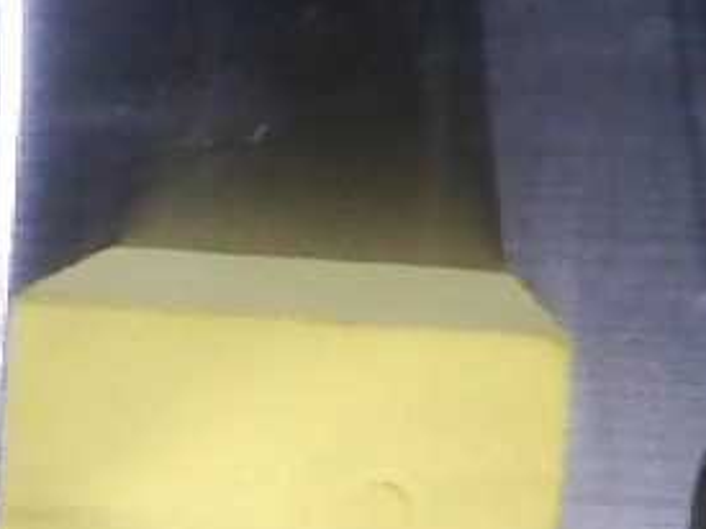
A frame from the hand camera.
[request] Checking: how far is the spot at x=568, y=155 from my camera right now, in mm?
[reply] 192 millimeters
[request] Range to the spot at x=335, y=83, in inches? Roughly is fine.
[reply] 8 inches
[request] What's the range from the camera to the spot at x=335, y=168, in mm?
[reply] 192 millimeters
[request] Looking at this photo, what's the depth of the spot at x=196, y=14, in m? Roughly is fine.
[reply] 0.19 meters
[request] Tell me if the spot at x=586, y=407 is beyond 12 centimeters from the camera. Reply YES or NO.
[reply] YES
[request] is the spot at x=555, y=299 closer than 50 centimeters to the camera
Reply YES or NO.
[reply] YES
